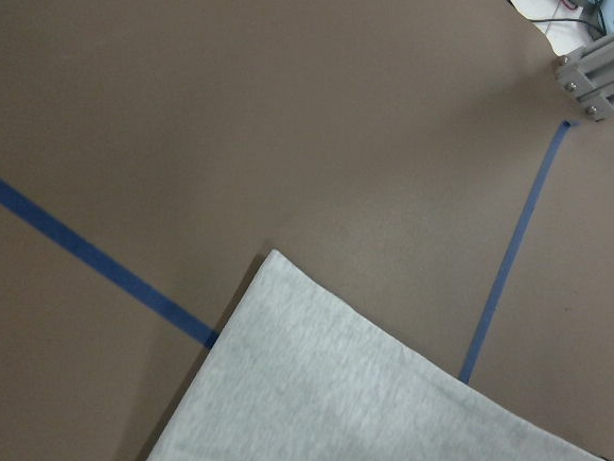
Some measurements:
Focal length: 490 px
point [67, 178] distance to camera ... 268mm.
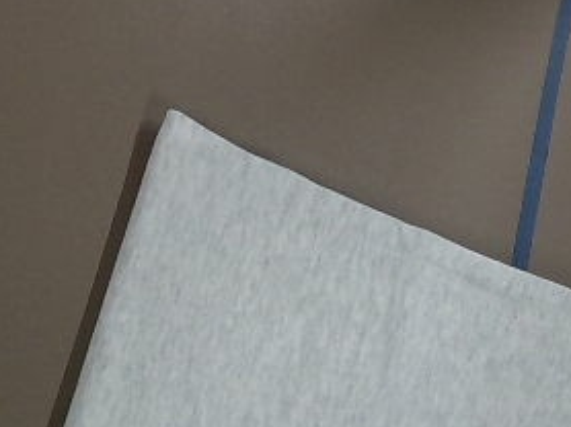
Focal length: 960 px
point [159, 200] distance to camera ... 347mm.
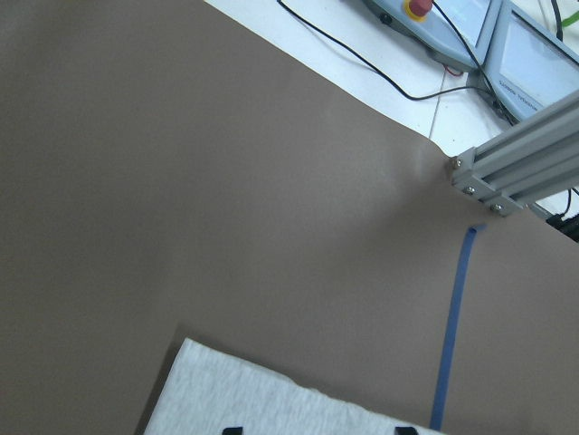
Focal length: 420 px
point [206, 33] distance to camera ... 318mm.
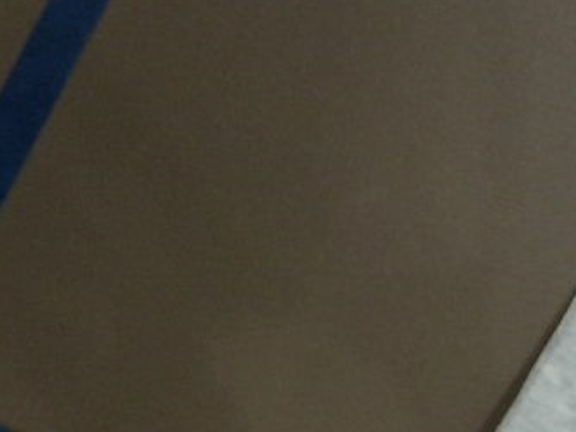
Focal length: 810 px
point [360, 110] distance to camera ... 161mm.
